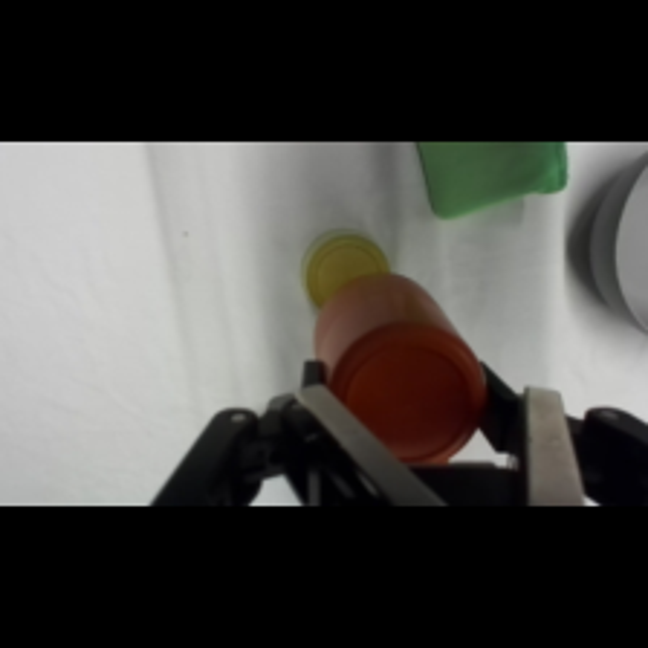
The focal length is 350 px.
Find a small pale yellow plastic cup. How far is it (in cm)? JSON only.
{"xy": [345, 264], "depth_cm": 22.6}
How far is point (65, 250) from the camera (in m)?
0.32
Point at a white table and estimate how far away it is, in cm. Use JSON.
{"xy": [131, 319], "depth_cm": 32.6}
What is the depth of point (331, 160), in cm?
29.8
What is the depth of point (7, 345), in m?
0.33
